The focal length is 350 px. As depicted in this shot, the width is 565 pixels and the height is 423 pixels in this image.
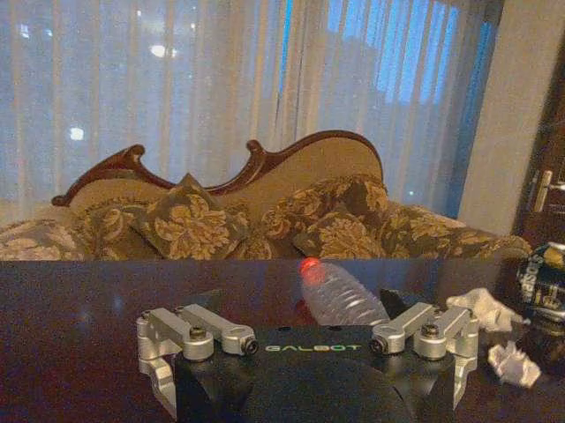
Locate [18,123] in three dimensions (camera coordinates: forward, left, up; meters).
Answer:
(1.972, 1.514, 0.527)

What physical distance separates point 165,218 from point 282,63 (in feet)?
5.04

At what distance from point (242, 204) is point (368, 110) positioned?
5.047 feet

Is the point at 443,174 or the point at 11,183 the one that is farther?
the point at 443,174

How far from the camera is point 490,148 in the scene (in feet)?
7.67

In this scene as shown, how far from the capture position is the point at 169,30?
213.2 cm

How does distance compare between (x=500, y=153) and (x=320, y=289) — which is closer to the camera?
(x=320, y=289)

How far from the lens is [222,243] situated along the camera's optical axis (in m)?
1.45

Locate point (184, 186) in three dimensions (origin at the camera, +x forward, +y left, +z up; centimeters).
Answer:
(148.8, 42.2, 12.6)

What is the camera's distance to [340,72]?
2567mm

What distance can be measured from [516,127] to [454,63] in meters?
0.98

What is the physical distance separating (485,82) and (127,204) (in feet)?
9.97

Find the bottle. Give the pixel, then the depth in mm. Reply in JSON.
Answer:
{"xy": [339, 294], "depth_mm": 353}

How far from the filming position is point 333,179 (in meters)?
1.76

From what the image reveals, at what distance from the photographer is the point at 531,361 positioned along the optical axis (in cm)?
37.5

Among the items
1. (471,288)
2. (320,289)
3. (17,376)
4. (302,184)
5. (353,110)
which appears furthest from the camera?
(353,110)

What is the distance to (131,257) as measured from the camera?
1.40 meters

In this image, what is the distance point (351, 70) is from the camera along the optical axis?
259.1 cm
